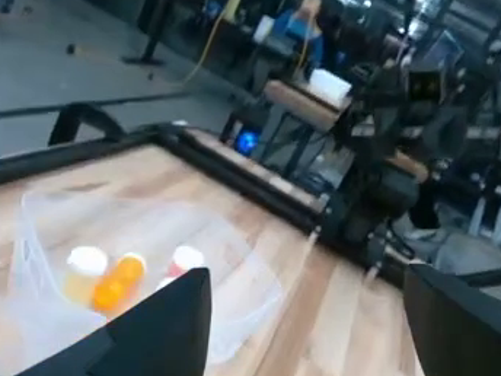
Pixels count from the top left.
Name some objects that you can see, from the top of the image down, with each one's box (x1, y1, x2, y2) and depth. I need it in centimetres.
- clear plastic container: [10, 192, 283, 363]; 53.2 cm
- white round lid: [67, 246, 108, 275]; 34.7 cm
- orange bottle: [92, 254, 147, 313]; 40.6 cm

